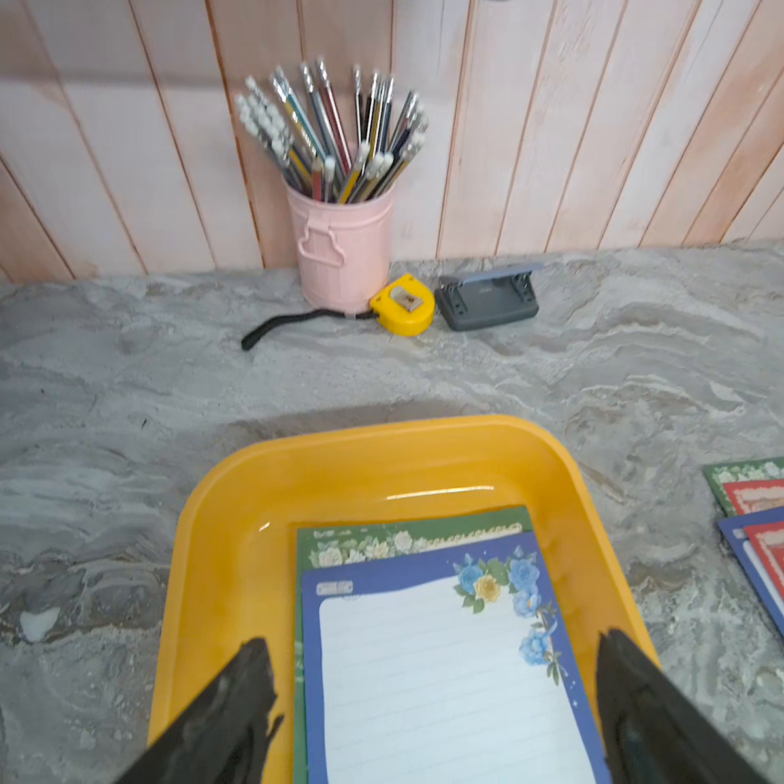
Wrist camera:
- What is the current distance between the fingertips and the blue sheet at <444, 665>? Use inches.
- 8.2 in.
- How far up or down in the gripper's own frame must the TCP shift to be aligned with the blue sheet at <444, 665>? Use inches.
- 6.9 in down.
